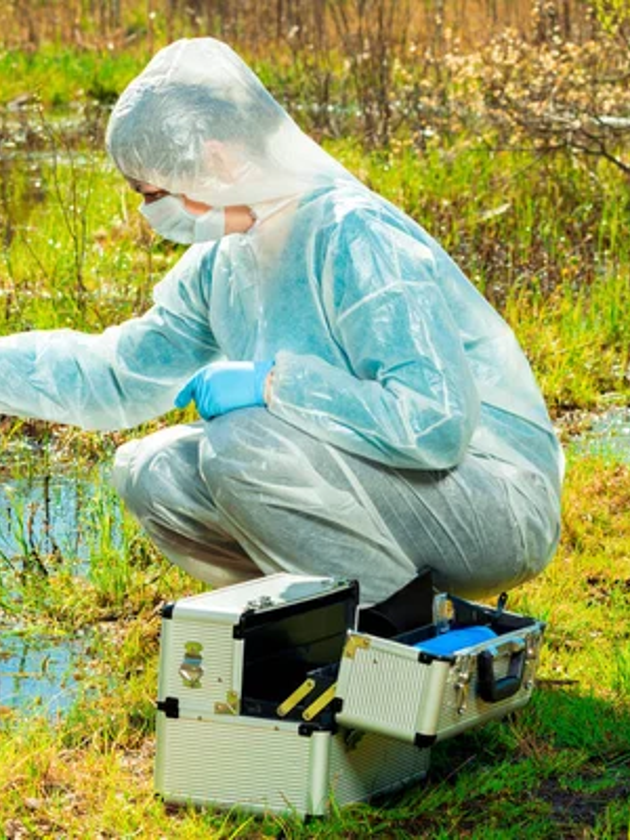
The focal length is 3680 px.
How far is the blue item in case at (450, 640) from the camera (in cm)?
643.8
